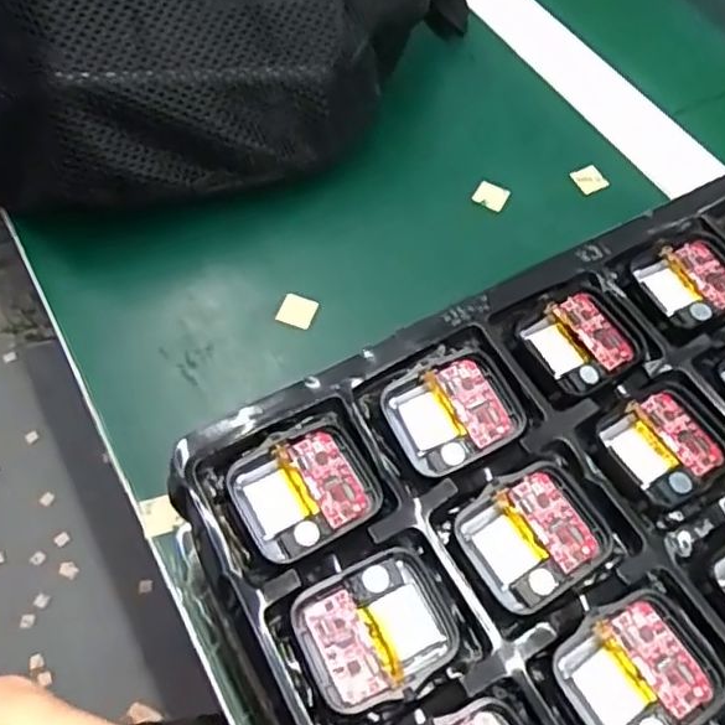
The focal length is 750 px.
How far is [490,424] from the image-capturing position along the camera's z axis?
250 mm

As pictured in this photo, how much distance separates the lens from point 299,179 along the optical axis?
14.65 inches

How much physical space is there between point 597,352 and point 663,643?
0.326 feet

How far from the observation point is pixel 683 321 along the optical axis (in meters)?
0.277

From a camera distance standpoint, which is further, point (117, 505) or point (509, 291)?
point (117, 505)

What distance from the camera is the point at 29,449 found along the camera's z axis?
1.063m

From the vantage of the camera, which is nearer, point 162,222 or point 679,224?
point 679,224

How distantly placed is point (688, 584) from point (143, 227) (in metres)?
0.276

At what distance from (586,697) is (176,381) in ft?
0.681

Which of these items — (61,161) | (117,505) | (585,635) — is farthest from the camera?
(117,505)

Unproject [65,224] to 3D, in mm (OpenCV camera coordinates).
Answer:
(-138, -64, 352)

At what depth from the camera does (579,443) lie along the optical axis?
0.247 meters

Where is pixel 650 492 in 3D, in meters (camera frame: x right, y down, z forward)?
(0.093, 0.042, 0.241)

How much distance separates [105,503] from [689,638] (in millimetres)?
922

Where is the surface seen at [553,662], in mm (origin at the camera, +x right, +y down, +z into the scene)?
(54, 85, 214)

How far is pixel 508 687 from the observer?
0.210 m

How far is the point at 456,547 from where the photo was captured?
233mm

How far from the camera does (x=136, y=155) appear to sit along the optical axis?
335mm

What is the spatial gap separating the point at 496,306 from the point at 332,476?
0.285ft

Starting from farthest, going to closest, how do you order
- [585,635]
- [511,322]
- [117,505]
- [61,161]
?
[117,505]
[61,161]
[511,322]
[585,635]

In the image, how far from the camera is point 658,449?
0.249 m

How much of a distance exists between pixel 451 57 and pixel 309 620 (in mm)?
341

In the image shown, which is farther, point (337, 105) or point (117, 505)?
point (117, 505)
